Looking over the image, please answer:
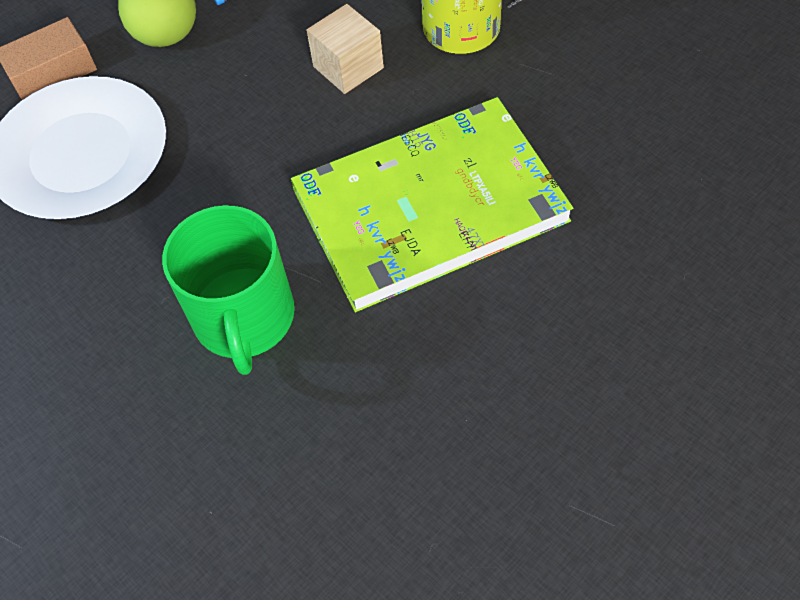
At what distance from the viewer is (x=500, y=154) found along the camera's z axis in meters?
0.863

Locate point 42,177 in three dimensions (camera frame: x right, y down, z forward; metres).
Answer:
(-0.332, -0.114, 0.899)

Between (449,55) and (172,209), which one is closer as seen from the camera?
(172,209)

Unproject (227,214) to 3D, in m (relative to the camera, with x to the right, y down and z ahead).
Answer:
(-0.136, -0.068, 0.766)

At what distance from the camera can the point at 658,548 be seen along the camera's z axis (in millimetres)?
701

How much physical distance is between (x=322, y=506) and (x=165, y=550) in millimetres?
120

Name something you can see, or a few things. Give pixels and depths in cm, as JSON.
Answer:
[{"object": "cube", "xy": [345, 48], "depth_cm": 89.8}, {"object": "box", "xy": [46, 58], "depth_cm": 93.2}]

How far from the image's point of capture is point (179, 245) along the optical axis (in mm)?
763

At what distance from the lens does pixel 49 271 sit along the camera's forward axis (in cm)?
85.1

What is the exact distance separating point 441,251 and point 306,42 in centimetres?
29.8

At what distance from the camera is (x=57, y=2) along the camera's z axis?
3.352 ft

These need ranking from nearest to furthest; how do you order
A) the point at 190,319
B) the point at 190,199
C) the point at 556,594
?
the point at 556,594
the point at 190,319
the point at 190,199

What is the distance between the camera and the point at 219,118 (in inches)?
36.57

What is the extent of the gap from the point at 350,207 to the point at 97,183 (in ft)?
0.794

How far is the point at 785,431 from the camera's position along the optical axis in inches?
29.14

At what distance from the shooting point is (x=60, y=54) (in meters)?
0.934

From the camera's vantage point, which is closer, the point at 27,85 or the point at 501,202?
the point at 501,202

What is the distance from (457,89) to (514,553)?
44.8 cm
